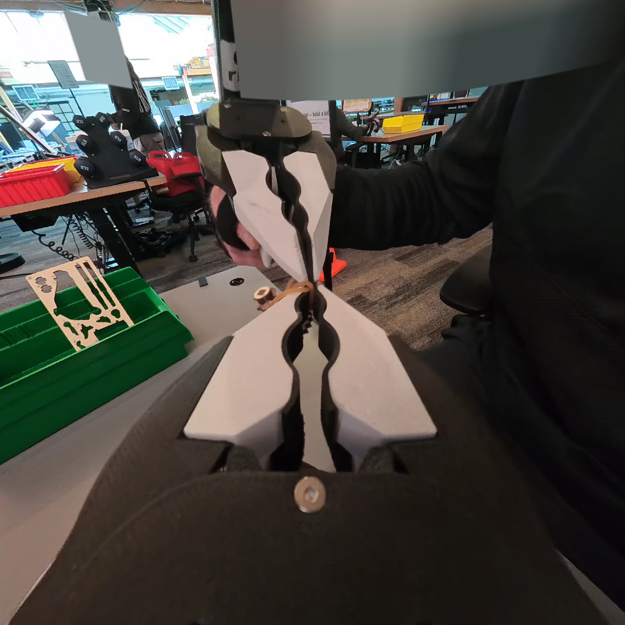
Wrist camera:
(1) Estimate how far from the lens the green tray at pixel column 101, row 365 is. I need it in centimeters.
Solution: 34.6
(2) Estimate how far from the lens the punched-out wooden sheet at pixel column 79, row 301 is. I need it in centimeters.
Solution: 46.4
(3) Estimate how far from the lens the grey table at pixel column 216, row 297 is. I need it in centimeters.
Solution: 57.3
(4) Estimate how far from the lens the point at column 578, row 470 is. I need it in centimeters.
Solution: 22.5
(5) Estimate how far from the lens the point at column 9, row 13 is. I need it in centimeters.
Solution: 398.1
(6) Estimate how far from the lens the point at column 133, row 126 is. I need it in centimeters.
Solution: 189.6
